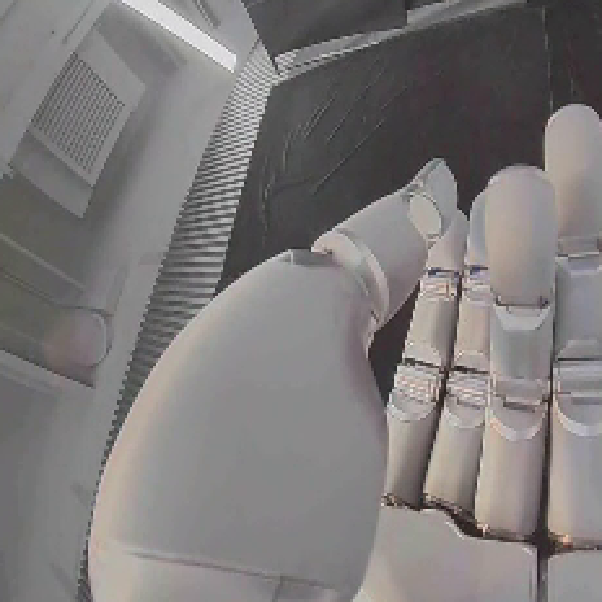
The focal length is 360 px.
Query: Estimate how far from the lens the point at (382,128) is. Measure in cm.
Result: 102.1
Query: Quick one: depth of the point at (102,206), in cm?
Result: 183.7
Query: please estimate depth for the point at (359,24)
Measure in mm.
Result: 1224
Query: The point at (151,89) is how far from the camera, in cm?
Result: 210.1
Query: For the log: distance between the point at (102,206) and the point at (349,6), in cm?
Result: 153.7
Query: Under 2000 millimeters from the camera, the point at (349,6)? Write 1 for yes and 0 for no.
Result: 1
